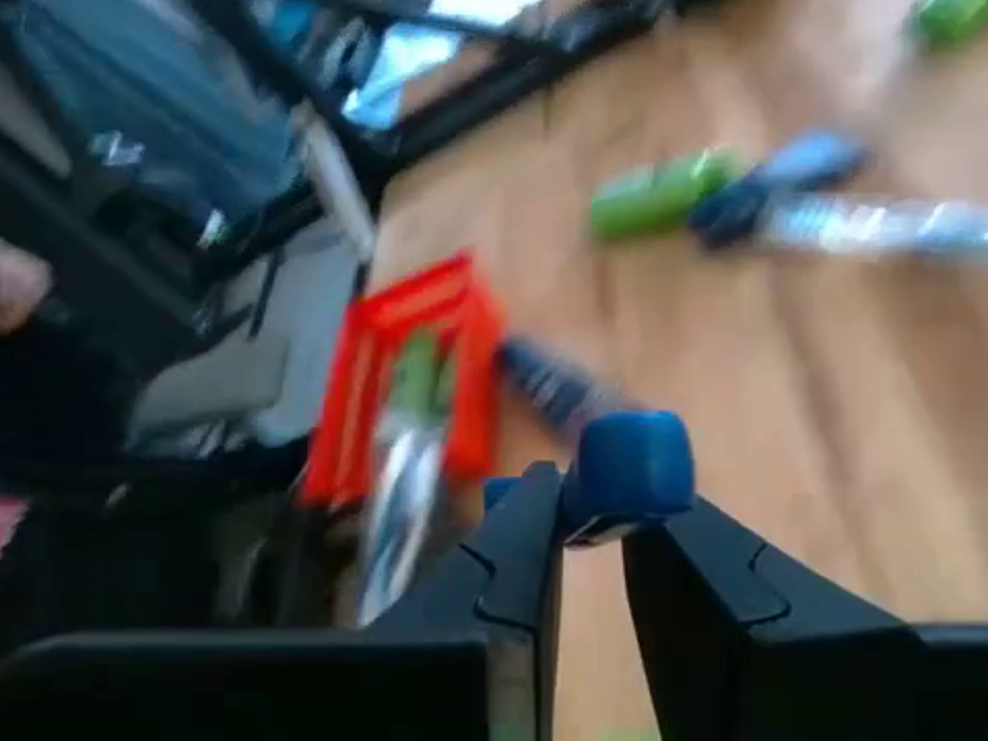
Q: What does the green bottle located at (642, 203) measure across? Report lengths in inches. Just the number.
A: 1.5
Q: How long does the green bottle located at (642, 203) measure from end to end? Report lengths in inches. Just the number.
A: 3.7
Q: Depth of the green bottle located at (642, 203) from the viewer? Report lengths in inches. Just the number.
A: 16.7
